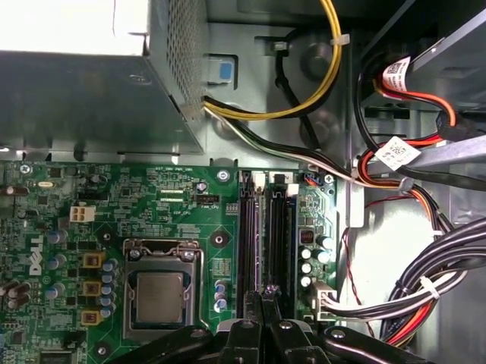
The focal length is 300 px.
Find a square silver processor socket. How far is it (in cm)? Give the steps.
Location: (159, 288)
Edge pixels: (160, 272), (160, 323)
Span in pixels = 323 - 272 = 51 px
True span ≈ 3.3 cm
Depth = focal length × true span / span in pixels = 300 × 3.3 / 51 = 19.4 cm
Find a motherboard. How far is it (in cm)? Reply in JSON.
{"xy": [122, 254], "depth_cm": 19.8}
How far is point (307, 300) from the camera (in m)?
0.194
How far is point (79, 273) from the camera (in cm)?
19.9
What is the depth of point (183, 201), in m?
0.205
